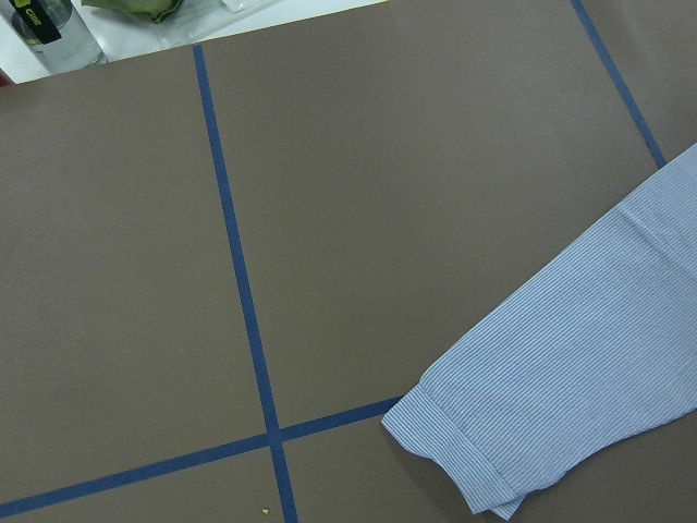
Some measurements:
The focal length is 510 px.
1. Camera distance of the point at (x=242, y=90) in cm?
Approximately 50.9 cm
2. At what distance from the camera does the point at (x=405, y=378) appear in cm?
Approximately 41.6 cm
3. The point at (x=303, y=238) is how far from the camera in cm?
Approximately 45.7 cm
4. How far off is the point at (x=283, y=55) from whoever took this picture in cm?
Approximately 52.3 cm
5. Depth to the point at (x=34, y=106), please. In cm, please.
Approximately 50.9 cm
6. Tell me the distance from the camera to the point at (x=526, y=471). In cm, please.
Approximately 38.6 cm
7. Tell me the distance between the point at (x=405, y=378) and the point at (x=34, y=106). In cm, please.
Approximately 45.3 cm
